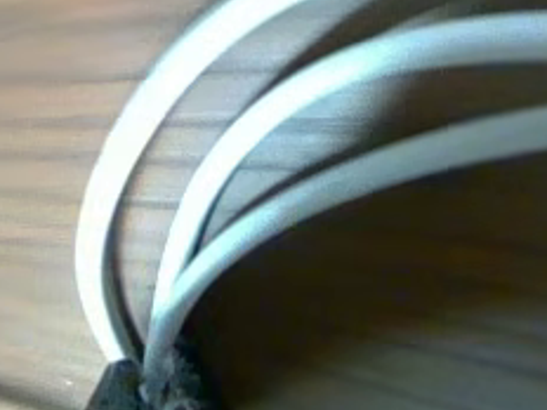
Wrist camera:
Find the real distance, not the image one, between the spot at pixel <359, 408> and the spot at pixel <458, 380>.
0.5 in.
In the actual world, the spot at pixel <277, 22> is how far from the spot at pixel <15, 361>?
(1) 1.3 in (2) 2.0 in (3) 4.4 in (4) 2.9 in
(4)
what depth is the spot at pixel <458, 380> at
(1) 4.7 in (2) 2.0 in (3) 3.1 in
(3)
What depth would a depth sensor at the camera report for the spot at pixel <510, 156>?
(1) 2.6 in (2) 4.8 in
(1)
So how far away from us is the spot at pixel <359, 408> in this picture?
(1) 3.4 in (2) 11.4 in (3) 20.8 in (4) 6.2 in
(1)
